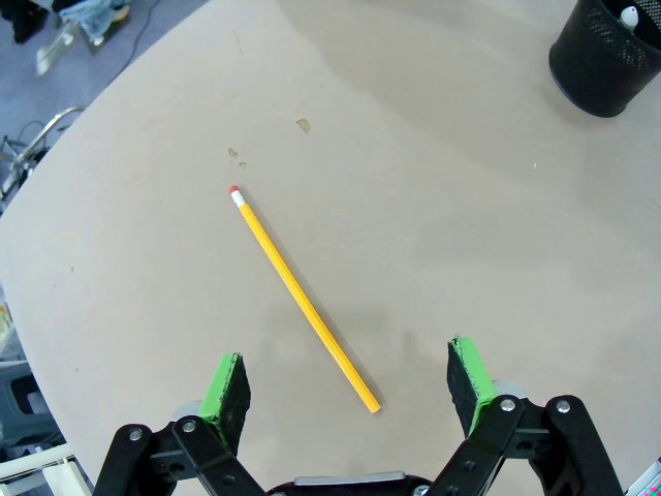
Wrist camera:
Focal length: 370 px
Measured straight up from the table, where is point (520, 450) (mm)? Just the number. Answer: 143
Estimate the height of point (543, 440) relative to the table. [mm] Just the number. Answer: 146
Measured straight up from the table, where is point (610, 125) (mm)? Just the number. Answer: 0
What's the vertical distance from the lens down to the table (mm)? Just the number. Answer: 247
